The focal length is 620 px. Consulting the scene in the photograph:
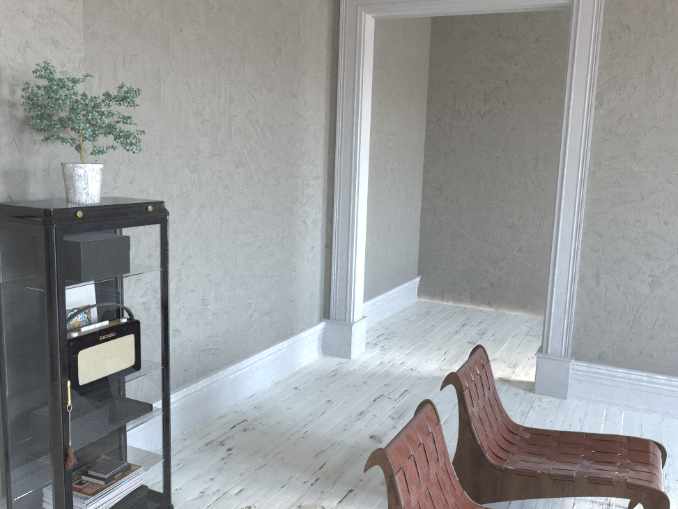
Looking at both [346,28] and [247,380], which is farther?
[346,28]

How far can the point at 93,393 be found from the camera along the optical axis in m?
2.32

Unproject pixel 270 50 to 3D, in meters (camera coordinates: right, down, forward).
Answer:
(-0.46, -1.37, 4.18)

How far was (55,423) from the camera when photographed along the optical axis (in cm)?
220

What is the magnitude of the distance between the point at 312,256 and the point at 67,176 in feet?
9.24

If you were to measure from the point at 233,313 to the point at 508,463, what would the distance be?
2051 millimetres

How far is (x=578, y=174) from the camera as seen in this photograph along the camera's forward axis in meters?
4.17

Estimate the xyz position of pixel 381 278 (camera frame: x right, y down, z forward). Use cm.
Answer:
(44, 25, 636)

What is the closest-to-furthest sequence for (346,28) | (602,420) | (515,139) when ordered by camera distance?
1. (602,420)
2. (346,28)
3. (515,139)

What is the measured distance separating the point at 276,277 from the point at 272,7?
1.85 metres

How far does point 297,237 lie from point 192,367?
1378 mm

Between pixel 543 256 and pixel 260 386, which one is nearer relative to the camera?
pixel 260 386

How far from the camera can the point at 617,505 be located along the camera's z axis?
3040mm

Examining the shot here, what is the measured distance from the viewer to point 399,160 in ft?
21.2

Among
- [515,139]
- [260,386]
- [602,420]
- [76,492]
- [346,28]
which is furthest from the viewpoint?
[515,139]

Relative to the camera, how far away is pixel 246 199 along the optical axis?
4.11 m

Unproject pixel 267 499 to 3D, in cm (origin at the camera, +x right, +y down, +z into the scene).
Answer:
(-35, 120, 305)

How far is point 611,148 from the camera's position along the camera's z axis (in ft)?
13.4

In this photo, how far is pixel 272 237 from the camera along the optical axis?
4.43 meters

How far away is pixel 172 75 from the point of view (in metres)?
3.39

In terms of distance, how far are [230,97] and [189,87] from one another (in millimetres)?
378

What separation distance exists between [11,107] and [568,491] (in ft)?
9.01

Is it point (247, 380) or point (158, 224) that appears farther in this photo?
point (247, 380)
